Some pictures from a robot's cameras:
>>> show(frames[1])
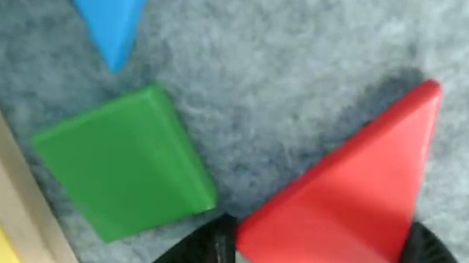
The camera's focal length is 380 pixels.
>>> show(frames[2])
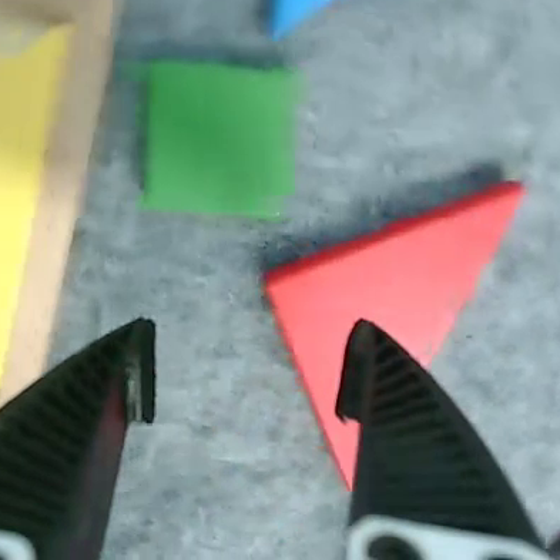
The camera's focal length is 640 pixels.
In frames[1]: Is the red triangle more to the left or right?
right
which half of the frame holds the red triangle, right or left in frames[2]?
right
